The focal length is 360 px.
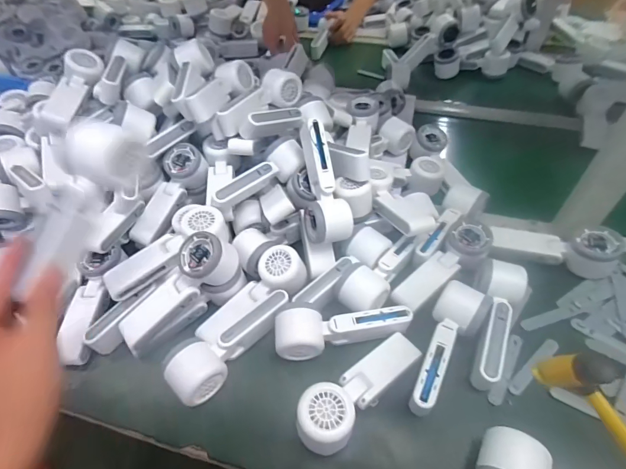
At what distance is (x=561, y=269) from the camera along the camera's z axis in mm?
511

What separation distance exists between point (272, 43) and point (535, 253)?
2.333 ft

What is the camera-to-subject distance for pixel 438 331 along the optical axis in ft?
1.376

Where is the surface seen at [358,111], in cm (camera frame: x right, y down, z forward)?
(8.1, -22.0, 64.7)

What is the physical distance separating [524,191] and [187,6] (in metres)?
1.023

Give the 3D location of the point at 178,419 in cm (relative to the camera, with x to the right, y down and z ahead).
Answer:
(-15.2, 20.8, 40.4)

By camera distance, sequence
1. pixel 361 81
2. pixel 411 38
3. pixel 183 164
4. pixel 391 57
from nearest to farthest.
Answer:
pixel 183 164
pixel 391 57
pixel 411 38
pixel 361 81

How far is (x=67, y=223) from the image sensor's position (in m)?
0.304

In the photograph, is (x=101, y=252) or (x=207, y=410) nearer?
(x=207, y=410)

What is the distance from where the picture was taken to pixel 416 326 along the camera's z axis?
46.1cm

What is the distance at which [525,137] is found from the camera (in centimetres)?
83.8

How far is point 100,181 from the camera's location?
32.2 cm

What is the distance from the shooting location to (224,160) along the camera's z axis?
22.94 inches

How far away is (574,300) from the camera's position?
1.564ft

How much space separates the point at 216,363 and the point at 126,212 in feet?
0.904

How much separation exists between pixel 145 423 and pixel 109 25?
3.650 feet

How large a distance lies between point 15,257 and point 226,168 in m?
0.335

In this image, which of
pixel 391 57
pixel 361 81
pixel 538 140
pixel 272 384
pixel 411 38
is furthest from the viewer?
pixel 361 81

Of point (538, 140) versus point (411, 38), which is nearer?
point (538, 140)

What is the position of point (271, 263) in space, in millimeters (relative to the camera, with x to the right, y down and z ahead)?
(-55, 39, 480)

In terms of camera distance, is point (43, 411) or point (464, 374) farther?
point (464, 374)

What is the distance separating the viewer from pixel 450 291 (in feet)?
1.492

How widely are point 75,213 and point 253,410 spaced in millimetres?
282
